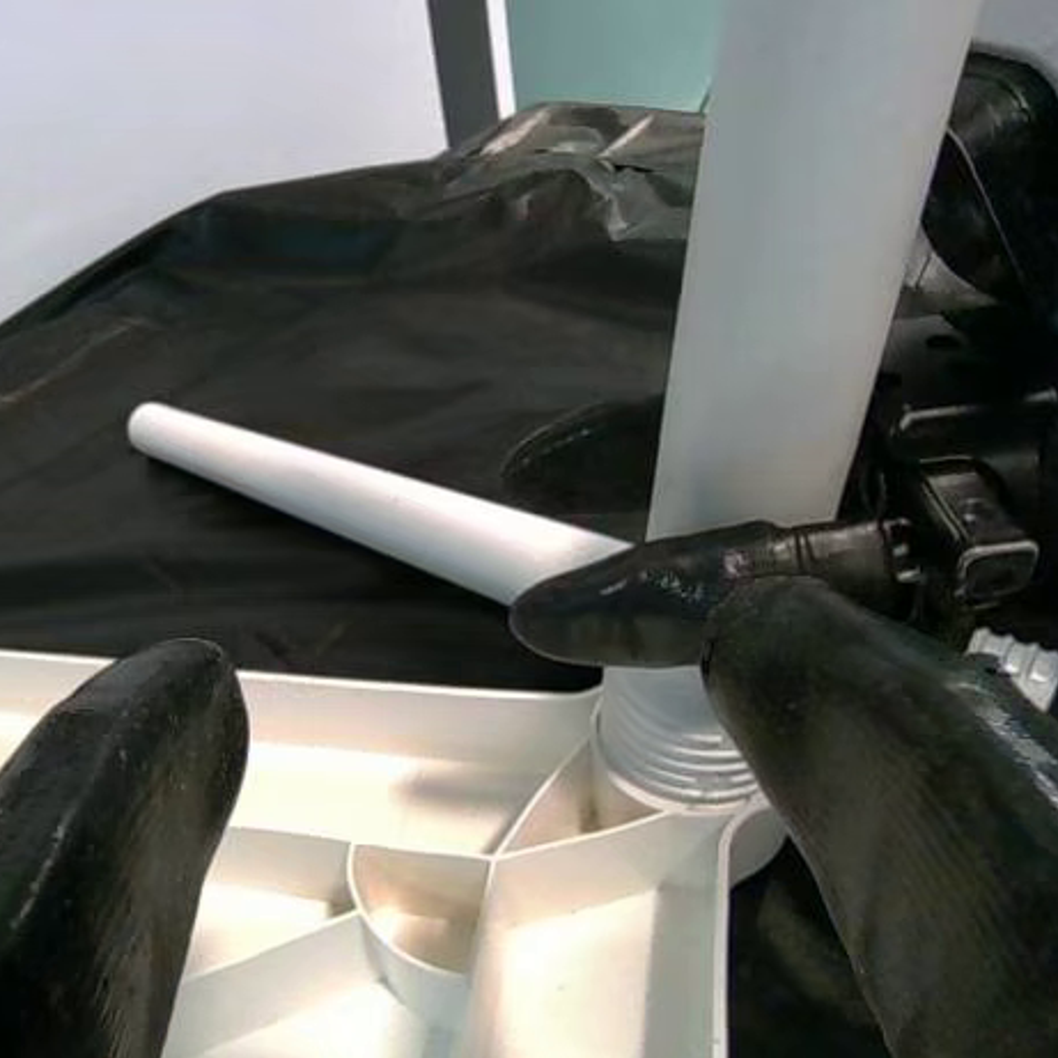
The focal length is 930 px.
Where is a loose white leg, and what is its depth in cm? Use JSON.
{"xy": [340, 494], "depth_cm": 35.8}
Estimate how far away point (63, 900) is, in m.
0.061
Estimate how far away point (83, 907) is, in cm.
6.2
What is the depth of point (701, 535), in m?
0.192
